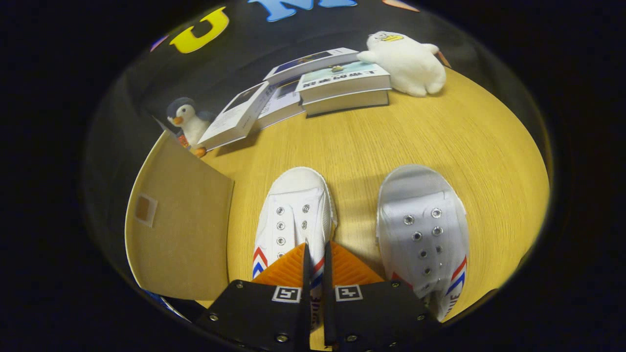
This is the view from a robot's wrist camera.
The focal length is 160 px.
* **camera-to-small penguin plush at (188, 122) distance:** 31.6 cm
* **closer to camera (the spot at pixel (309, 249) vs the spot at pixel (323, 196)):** the spot at pixel (309, 249)
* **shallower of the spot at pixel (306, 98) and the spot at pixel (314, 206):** the spot at pixel (314, 206)
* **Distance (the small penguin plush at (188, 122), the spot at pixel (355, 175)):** 47.4 cm
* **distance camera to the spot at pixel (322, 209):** 14.5 cm
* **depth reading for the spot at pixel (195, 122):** 33.4 cm
